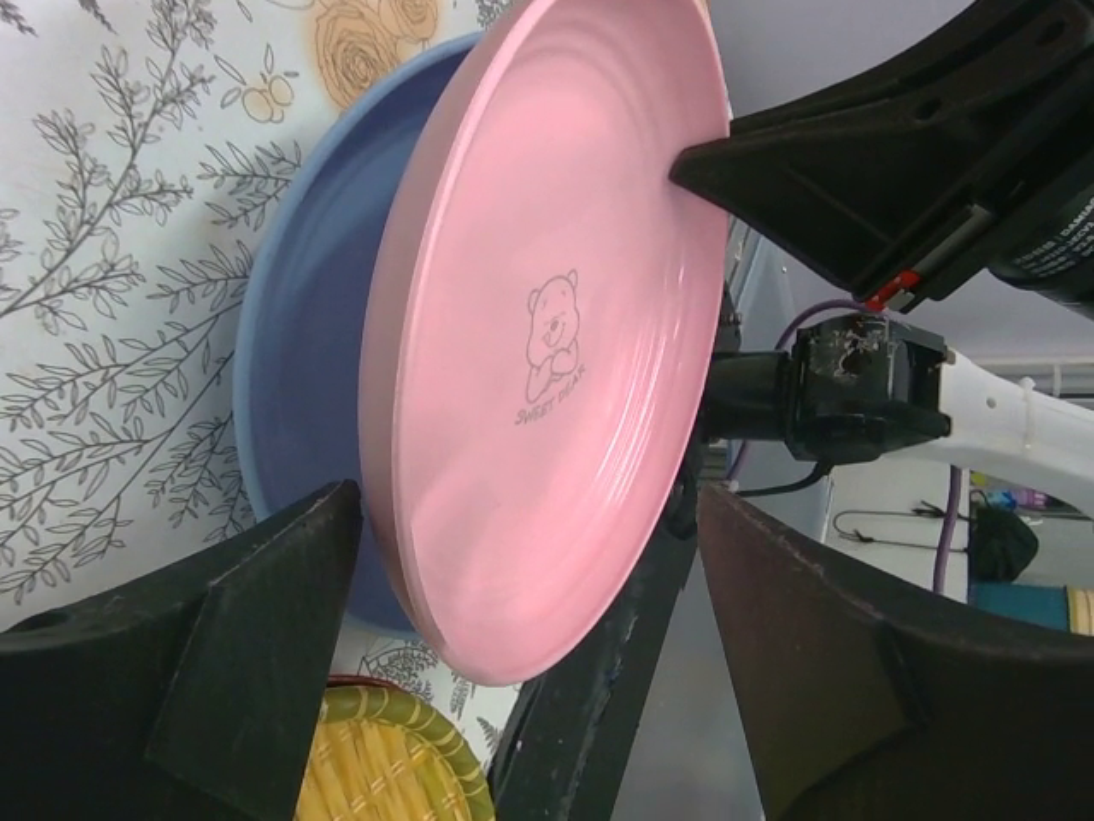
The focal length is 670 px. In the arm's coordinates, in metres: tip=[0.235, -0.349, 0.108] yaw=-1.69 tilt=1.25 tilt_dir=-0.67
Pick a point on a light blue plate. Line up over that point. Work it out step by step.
Light blue plate: pixel (308, 394)
Spot straight below the gripper: (420, 493)
Gap right in the picture ≈ 0.002 m
Gap up in the picture ≈ 0.026 m
Picture right, in the arm's axes = (cos(yaw), sin(yaw)) = (cos(-1.69), sin(-1.69)) = (-0.119, -0.993)
Picture up, in the arm's axes = (-sin(yaw), cos(yaw)) = (0.993, -0.119)
Move = gap right × picture right + gap up × picture up = 0.002 × (-0.119, -0.993) + 0.026 × (0.993, -0.119) = (0.026, -0.005) m
Goal = tip + move = (0.235, -0.349) + (0.026, -0.005) = (0.261, -0.354) m
Length of the move = √(0.026² + (-0.005)²) = 0.026 m
Lined up before moving (within 0.02 m)? 0.026 ≥ 0.02, so no
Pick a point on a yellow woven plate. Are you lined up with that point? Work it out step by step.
Yellow woven plate: pixel (368, 770)
Spot straight below the gripper: (420, 493)
Gap right in the picture ≈ 0.026 m, after correcting for the viewing angle (in raw pixels, the point is left of the landing spot)
Gap up in the picture ≈ -0.088 m
Picture right, in the arm's axes = (cos(yaw), sin(yaw)) = (cos(-1.69), sin(-1.69)) = (-0.119, -0.993)
Picture up, in the arm's axes = (-sin(yaw), cos(yaw)) = (0.993, -0.119)
Move = gap right × picture right + gap up × picture up = 0.026 × (-0.119, -0.993) + (-0.088) × (0.993, -0.119) = (-0.090, -0.015) m
Goal = tip + move = (0.235, -0.349) + (-0.090, -0.015) = (0.145, -0.364) m
Length of the move = √((-0.090)² + (-0.015)²) = 0.091 m
Lined up (within 0.02 m)? 0.091 ≥ 0.02, so no
